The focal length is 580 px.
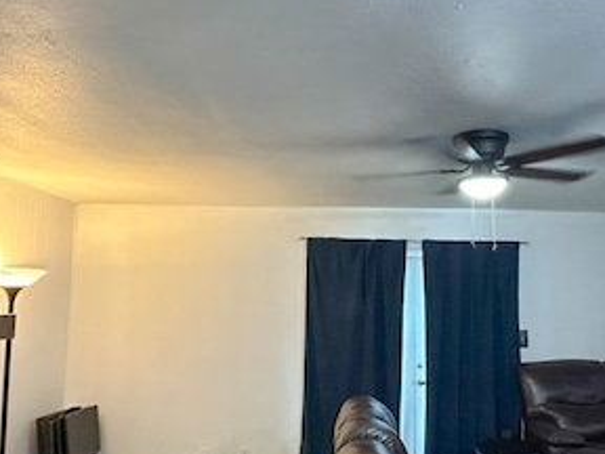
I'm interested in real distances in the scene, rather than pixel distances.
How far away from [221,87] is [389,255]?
2963mm

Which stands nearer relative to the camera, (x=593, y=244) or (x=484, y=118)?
(x=484, y=118)

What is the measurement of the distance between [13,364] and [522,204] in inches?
154

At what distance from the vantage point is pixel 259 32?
1.81 m

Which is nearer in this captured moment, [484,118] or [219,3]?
[219,3]

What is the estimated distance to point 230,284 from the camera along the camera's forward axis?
511cm

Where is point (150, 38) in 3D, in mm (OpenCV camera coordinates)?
(-442, -569, 1913)

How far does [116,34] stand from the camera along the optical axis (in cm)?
190

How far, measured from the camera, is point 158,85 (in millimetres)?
2308

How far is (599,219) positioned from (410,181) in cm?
226

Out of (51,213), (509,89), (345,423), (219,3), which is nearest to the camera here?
(219,3)

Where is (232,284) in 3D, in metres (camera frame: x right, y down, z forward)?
(-0.55, 0.50, 5.11)

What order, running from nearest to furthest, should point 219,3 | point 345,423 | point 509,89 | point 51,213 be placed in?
point 219,3 → point 509,89 → point 345,423 → point 51,213

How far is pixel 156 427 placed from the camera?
497cm

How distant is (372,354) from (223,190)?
1806mm

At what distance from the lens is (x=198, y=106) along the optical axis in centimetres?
253

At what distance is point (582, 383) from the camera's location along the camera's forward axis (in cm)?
448

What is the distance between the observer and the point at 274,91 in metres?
2.31

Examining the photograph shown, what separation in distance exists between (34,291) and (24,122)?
1.95 m

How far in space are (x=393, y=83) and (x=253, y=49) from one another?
53 centimetres

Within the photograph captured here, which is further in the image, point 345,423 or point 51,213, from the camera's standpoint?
point 51,213

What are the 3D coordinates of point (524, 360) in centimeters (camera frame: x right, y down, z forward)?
(198, 119, 487)

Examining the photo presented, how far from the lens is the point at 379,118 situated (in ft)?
8.43
